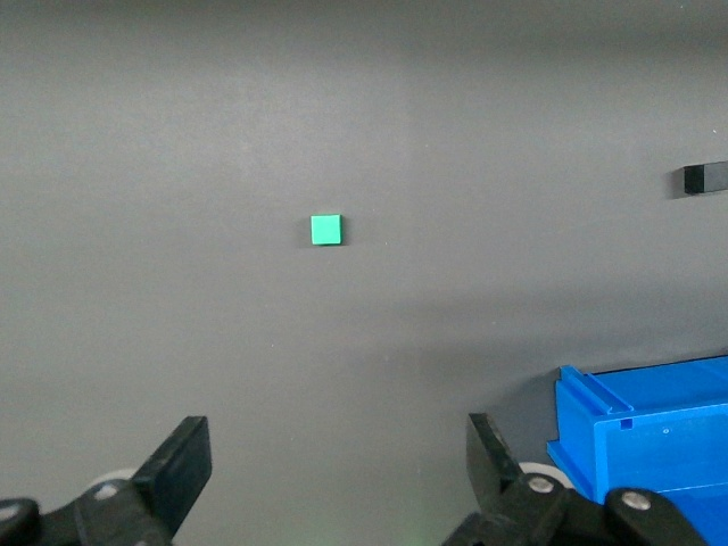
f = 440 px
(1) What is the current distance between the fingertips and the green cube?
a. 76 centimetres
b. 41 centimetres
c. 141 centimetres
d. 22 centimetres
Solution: b
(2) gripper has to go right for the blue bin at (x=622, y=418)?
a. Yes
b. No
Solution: a
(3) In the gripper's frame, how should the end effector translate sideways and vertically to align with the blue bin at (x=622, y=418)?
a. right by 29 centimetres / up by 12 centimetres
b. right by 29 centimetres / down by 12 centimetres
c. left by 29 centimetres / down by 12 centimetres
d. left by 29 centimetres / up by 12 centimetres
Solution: b
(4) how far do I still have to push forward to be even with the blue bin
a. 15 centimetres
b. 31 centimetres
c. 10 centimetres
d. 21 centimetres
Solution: b
